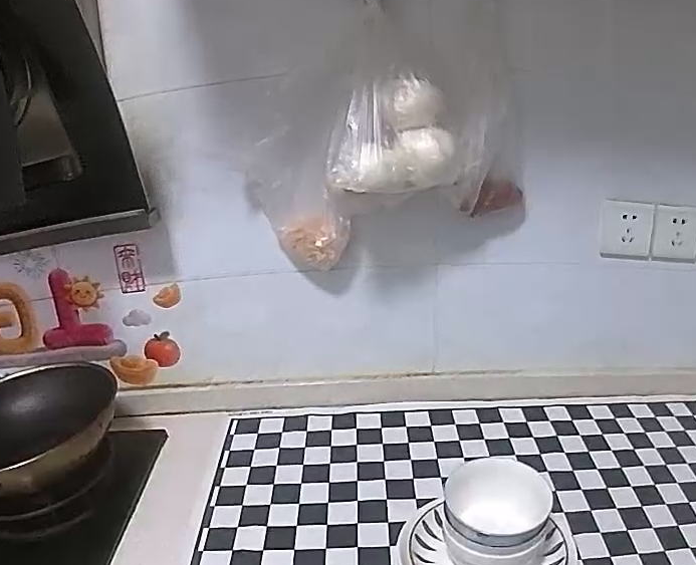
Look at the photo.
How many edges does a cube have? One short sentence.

A cube has twelve edges.

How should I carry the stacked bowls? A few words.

With a steady grip, kept upright

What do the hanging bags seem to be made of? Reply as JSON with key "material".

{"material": "plastic"}

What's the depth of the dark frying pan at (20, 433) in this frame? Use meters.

It's roughly 0.84 m from the lens.

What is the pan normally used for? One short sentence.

It is used for cooking food over heat.

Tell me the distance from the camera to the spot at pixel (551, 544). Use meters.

Estimated at 0.63 m.

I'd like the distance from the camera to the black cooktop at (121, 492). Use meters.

It's roughly 0.81 m from the lens.

